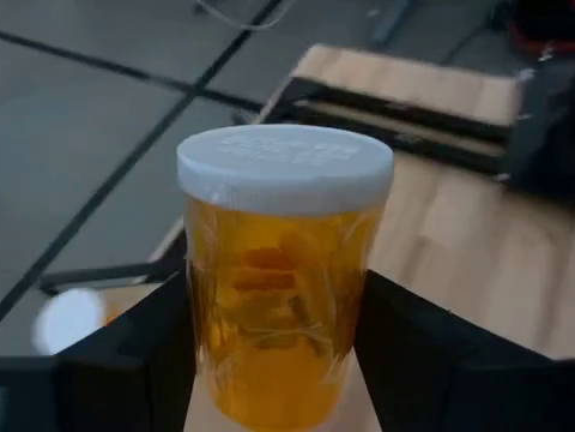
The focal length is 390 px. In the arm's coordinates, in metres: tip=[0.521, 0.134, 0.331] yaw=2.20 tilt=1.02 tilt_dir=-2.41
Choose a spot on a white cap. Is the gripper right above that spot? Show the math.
White cap: at (285, 171)
Going straight down, the gripper lands at: (279, 287)
Offset right in the image ≈ 0.006 m
Offset up in the image ≈ -0.003 m
Image right, in the arm's axes = (cos(yaw), sin(yaw)) = (cos(2.20), sin(2.20)) = (-0.589, 0.808)
Image up, in the arm's axes = (-sin(yaw), cos(yaw)) = (-0.808, -0.589)
Move = offset right × image right + offset up × image up = 0.006 × (-0.589, 0.808) + (-0.003) × (-0.808, -0.589) = (-0.001, 0.007) m
New position = tip + move = (0.521, 0.134) + (-0.001, 0.007) = (0.520, 0.141) m
Distance to move = √((-0.001)² + 0.007²) = 0.007 m
Lined up (within 0.02 m)? 0.007 < 0.02, so yes
